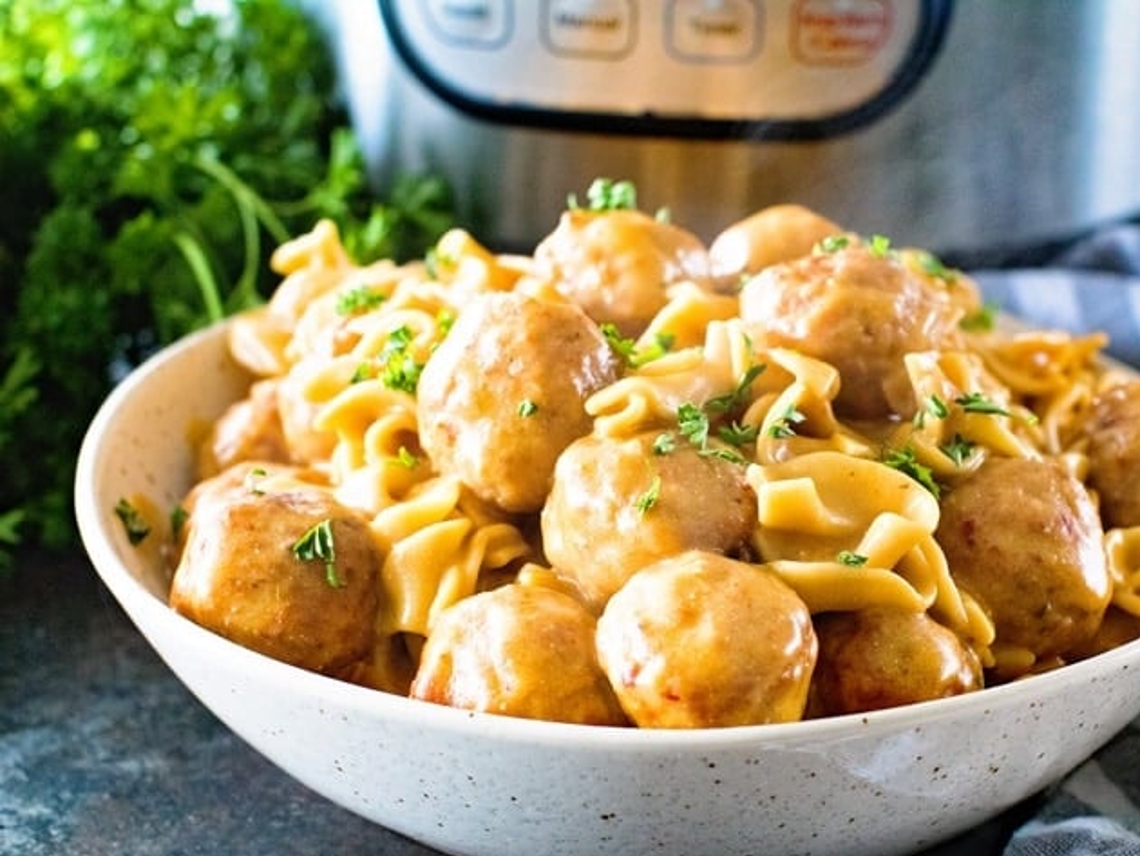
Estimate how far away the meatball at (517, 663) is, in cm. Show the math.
Edge pixels: (410, 688), (624, 715)
Physical size: about 3.3 cm
Size in pixels = sqrt((624 - 410)^2 + (715 - 688)^2) = 216 px
Focal length: about 2680 px
Depth = focal length * physical size / size in pixels = 2680 * 3.3 / 216 = 40.9 cm
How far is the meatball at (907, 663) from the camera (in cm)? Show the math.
Edge pixels: (811, 684), (983, 668)
Physical size: about 2.7 cm
Size in pixels = sqrt((983 - 811)^2 + (684 - 668)^2) = 173 px
Depth = focal length * physical size / size in pixels = 2680 * 2.7 / 173 = 41.8 cm
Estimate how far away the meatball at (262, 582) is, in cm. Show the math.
Edge pixels: (171, 584), (378, 584)
Physical size: about 3.3 cm
Size in pixels = 378 - 171 = 207 px
Depth = focal length * physical size / size in pixels = 2680 * 3.3 / 207 = 42.7 cm
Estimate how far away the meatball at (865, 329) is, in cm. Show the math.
Edge pixels: (752, 277), (910, 414)
Physical size: about 3.6 cm
Size in pixels = sqrt((910 - 752)^2 + (414 - 277)^2) = 209 px
Depth = focal length * physical size / size in pixels = 2680 * 3.6 / 209 = 46.2 cm
